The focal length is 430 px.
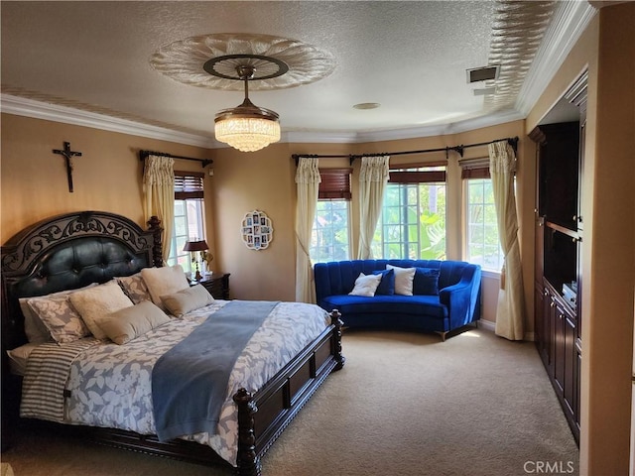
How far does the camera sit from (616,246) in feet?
6.38

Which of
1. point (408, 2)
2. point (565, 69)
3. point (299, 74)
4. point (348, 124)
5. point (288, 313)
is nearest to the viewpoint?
point (408, 2)

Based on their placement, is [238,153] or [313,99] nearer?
[313,99]

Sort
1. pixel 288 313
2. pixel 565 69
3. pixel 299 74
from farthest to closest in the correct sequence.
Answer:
1. pixel 288 313
2. pixel 299 74
3. pixel 565 69

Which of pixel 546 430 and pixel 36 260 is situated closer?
pixel 546 430

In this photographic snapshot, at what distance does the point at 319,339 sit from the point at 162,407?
1507mm

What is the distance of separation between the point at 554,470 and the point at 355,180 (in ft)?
13.7

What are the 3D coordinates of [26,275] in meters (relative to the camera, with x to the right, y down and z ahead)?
(-2.32, 0.30, 3.39)

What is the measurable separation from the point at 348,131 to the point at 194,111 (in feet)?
7.26

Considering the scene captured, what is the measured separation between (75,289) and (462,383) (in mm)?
3512

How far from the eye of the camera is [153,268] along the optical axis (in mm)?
4336

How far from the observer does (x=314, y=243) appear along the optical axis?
6059mm

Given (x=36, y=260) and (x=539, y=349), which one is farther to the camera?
(x=539, y=349)

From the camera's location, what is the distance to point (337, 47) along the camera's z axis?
8.43ft

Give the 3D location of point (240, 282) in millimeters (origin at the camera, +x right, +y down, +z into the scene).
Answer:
(-1087, 624, 6031)

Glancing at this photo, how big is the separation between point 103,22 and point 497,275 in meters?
4.69

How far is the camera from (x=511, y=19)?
2.28 metres

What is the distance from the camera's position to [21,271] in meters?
3.36

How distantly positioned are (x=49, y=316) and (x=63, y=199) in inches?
46.5

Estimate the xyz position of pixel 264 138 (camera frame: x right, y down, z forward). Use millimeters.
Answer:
(-359, -674, 2881)

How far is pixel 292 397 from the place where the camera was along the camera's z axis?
127 inches

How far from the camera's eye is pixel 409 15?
2.17 m

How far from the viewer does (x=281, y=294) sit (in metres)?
5.86
